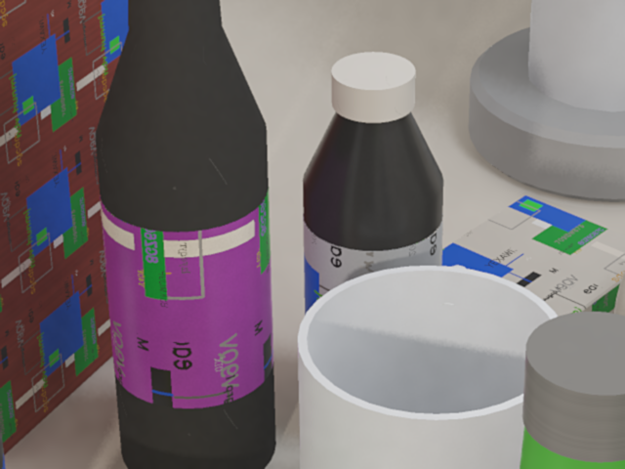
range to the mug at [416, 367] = 707 mm
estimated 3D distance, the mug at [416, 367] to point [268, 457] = 72 mm
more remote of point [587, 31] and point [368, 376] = point [587, 31]
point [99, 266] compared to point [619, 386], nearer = point [619, 386]
